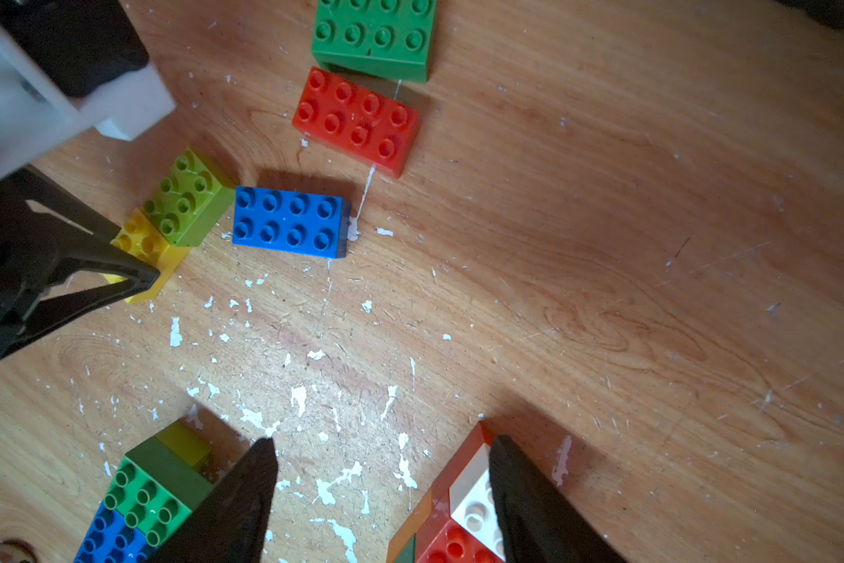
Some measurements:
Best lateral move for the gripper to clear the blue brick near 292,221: right.
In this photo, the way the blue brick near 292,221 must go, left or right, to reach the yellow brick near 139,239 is left.
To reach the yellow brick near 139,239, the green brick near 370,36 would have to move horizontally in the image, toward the left.
